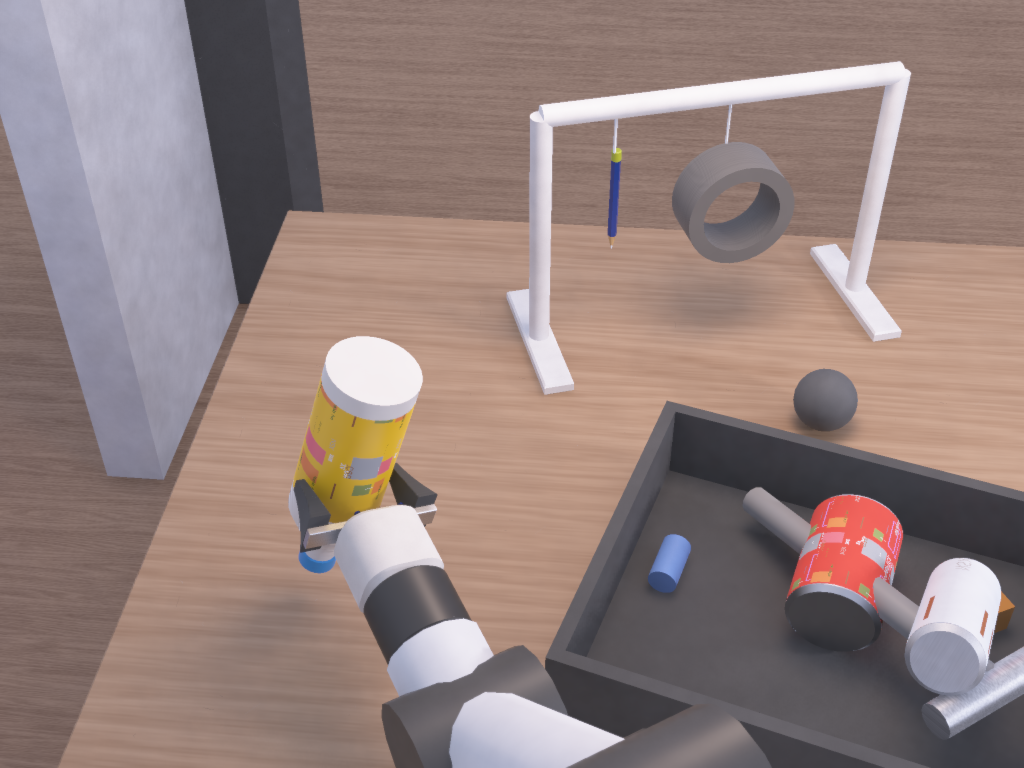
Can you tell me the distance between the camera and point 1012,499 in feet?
3.417

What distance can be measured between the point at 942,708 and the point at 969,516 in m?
0.246

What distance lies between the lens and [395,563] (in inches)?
34.68

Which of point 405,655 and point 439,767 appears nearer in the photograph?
point 439,767

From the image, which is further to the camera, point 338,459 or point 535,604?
point 535,604

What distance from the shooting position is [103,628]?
185.9 cm

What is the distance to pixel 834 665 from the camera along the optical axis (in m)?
1.004

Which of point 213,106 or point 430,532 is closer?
point 430,532

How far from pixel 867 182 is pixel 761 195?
116mm

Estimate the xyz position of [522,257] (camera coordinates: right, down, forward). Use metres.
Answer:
(0.012, -0.141, 1.429)

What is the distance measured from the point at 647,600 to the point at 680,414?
0.169 meters

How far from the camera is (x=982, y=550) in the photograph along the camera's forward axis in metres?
1.087

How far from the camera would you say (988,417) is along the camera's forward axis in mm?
1226

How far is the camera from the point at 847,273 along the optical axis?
135.6cm

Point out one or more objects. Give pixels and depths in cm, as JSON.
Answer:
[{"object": "bottle", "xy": [355, 431], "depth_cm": 89.1}]

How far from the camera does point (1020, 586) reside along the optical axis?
41.89 inches

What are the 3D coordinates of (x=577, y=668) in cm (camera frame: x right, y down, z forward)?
(4.7, 20.3, 91.7)

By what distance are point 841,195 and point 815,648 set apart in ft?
6.130
